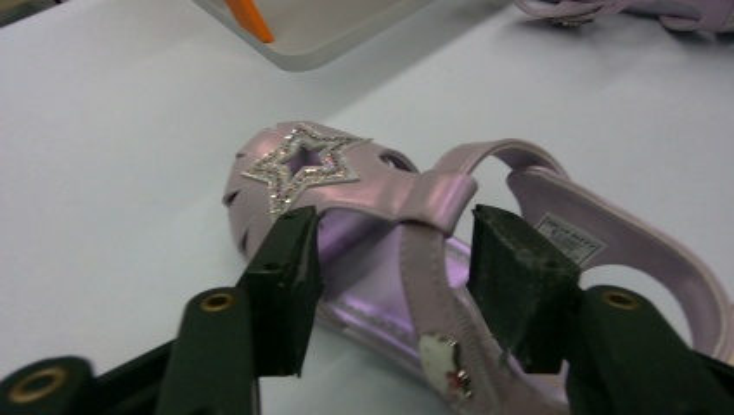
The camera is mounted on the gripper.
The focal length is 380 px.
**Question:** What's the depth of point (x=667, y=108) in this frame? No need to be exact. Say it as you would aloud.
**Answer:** Twenty centimetres.

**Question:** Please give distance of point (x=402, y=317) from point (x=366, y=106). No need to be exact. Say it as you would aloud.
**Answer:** Thirteen centimetres.

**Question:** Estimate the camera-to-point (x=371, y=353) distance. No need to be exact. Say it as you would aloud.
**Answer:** Fourteen centimetres.

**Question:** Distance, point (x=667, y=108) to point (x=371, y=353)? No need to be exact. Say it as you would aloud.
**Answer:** Twenty centimetres.

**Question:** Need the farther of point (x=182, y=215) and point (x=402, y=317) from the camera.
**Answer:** Point (x=182, y=215).

